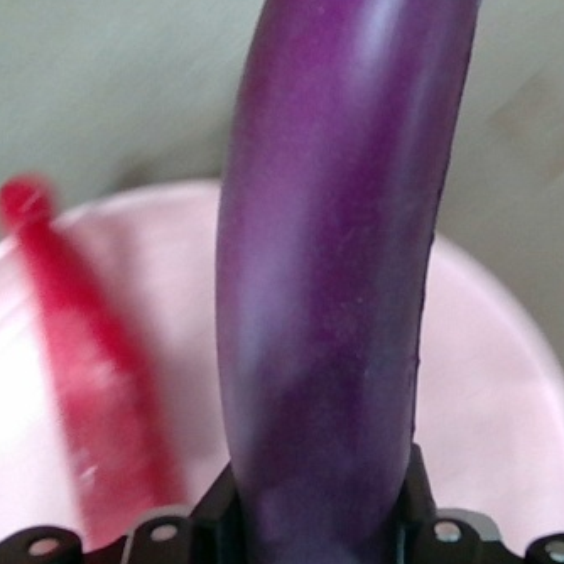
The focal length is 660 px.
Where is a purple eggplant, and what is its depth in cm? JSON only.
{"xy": [357, 63], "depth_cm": 7.9}
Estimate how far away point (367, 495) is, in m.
0.112
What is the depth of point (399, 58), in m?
0.079
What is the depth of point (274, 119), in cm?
8.6
